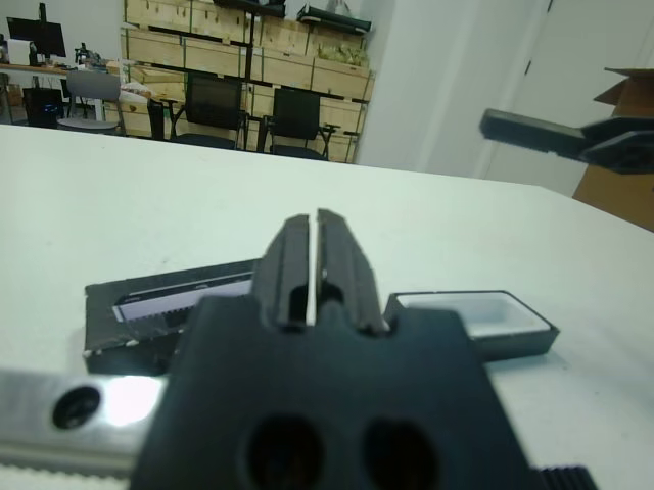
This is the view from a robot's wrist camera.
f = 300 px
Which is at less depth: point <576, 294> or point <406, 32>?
point <576, 294>
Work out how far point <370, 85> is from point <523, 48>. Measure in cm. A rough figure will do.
roughly 125 centimetres
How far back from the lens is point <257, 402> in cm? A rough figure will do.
roughly 4 centimetres
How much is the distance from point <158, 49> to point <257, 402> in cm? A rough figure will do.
roughly 303 centimetres
